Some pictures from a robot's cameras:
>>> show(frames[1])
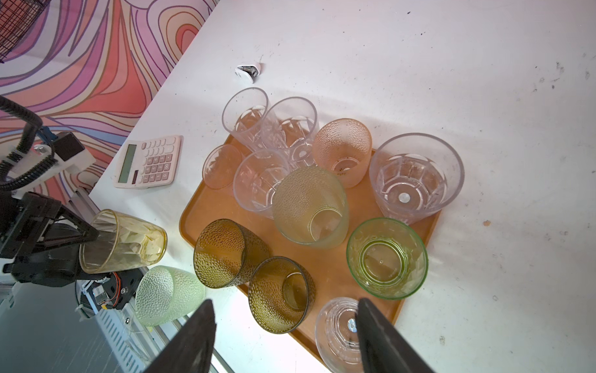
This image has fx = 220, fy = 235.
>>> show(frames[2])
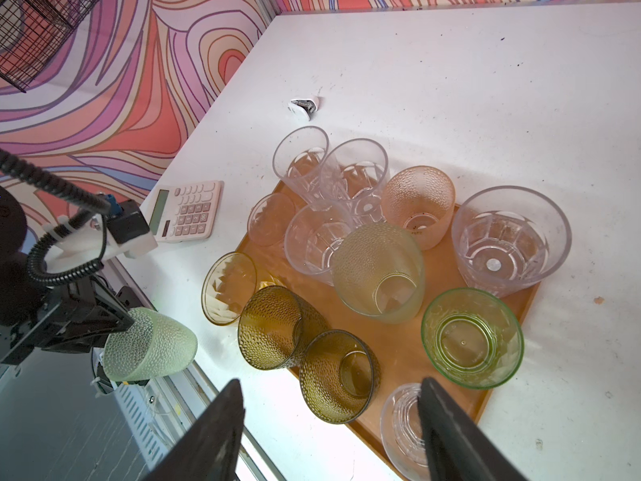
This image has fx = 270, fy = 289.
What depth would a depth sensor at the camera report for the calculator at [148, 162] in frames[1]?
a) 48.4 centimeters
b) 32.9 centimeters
a
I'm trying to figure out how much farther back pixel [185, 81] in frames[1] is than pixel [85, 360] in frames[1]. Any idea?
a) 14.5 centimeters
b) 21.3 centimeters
b
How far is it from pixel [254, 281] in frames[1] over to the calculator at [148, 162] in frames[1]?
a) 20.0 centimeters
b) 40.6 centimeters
b
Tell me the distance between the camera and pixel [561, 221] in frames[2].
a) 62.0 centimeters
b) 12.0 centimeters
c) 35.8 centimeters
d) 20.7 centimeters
d
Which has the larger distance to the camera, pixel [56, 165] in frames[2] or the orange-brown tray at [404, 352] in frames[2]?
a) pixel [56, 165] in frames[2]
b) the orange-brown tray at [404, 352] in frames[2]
a
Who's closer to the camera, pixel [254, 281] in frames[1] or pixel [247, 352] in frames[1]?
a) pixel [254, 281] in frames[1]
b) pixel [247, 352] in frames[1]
a
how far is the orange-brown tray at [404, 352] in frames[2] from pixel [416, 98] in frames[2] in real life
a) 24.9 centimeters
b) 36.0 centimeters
b
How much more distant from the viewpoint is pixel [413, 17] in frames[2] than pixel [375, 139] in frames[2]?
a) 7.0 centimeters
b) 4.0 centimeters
a
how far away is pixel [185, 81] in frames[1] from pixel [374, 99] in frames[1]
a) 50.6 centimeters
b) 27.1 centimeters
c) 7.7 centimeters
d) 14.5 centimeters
a
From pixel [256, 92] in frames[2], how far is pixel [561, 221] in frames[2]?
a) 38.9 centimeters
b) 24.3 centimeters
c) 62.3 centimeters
c
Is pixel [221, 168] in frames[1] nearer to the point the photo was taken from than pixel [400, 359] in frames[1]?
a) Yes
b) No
b
